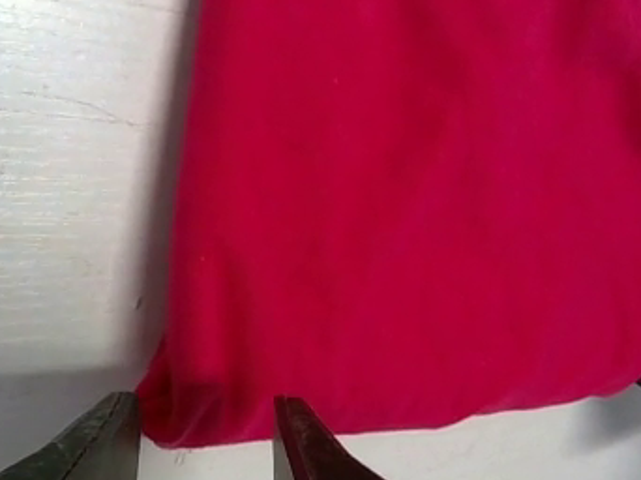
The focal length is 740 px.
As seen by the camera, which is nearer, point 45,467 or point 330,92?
point 45,467

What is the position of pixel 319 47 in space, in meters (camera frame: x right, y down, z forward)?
(-0.001, -0.041, 0.165)

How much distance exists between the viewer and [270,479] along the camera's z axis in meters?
0.207

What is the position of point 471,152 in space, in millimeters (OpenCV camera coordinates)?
(38, -21, 196)

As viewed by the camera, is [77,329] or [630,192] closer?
[77,329]

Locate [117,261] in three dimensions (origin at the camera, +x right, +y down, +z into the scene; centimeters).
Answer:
(-4.4, 0.5, 15.6)

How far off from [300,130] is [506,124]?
0.064 m

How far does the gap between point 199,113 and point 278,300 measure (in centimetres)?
4.6

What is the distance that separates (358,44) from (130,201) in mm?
62

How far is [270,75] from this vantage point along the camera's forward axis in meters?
0.159

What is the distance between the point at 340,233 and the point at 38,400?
3.10 inches

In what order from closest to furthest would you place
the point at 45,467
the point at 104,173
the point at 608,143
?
1. the point at 45,467
2. the point at 104,173
3. the point at 608,143

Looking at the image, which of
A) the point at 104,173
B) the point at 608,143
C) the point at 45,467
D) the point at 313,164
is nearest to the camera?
the point at 45,467

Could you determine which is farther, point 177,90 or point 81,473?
point 177,90

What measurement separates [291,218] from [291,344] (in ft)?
0.097

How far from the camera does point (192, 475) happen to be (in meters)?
0.187

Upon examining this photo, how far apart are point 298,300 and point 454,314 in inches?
2.19

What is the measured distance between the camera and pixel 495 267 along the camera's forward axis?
217mm

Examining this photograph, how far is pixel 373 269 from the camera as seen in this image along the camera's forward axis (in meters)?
0.185

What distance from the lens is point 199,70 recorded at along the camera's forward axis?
0.153 metres

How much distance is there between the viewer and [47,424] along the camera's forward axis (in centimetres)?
15.5

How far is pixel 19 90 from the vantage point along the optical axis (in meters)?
0.134

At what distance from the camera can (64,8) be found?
0.136 m
